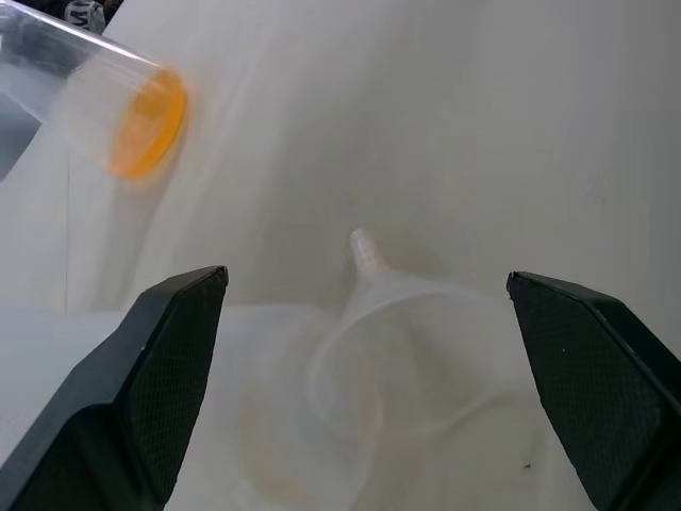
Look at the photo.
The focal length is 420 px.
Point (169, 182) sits 32.0 centimetres from the camera.
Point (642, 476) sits 6.0 centimetres from the camera.
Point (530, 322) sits 9.3 centimetres from the camera.
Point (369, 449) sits 14.9 centimetres from the camera.
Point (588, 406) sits 7.1 centimetres from the camera.
